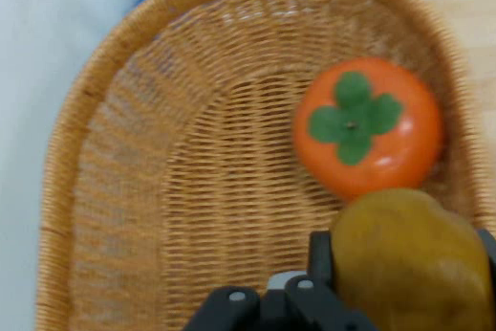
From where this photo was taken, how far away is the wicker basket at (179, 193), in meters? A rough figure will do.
Its depth is about 0.41 m.
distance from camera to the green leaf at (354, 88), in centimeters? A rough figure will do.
About 32 cm.
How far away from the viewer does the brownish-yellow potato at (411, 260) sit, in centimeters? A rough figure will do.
Close to 16 cm.
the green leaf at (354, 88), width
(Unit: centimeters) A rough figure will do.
Around 2 cm across.
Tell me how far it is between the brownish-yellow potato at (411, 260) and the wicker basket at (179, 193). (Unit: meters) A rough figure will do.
Approximately 0.28 m.
